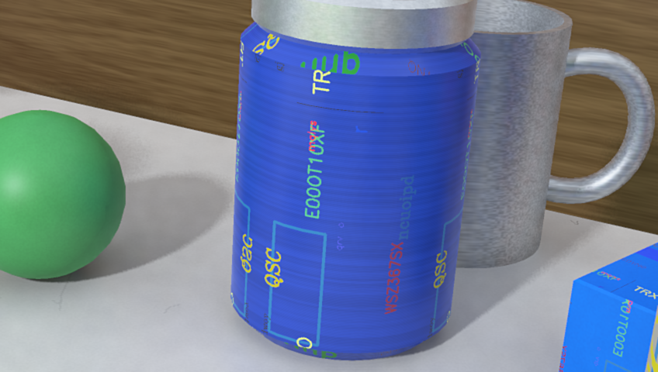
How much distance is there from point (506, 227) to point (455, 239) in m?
0.07

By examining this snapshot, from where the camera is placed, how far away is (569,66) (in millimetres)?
416

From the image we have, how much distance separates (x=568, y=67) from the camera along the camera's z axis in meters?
0.42

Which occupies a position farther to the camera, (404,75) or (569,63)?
(569,63)

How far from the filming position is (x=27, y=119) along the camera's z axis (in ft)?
1.20

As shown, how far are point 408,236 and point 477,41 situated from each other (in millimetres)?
89

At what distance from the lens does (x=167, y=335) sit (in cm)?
35.4

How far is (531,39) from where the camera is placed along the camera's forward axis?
38.8 cm

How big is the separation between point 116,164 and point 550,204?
0.51 meters

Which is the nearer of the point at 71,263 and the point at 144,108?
the point at 71,263

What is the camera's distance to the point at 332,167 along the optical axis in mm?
318

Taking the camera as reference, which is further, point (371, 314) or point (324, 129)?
point (371, 314)

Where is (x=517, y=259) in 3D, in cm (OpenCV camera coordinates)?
(7.1, 2.7, 42.3)

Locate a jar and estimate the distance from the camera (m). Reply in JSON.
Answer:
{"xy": [351, 171], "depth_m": 0.318}

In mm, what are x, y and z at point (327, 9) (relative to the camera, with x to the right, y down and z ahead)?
(0, -48, 306)

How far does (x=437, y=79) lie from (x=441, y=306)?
0.253ft

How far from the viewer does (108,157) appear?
37.3cm

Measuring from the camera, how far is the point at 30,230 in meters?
0.35
